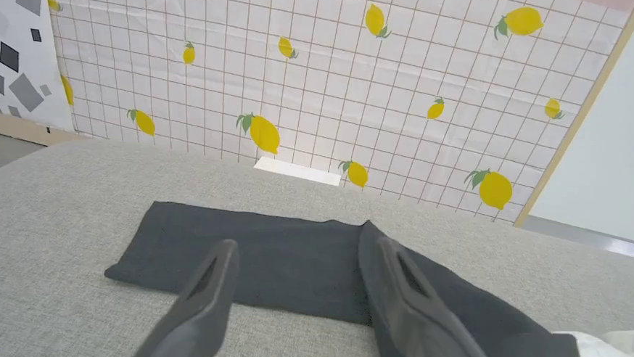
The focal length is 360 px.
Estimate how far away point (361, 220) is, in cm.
36.0
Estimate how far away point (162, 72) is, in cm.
91.1
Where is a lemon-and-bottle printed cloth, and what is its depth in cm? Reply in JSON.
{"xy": [405, 83], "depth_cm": 80.0}
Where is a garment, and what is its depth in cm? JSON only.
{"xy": [299, 254], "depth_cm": 29.5}
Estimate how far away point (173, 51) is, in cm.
87.3
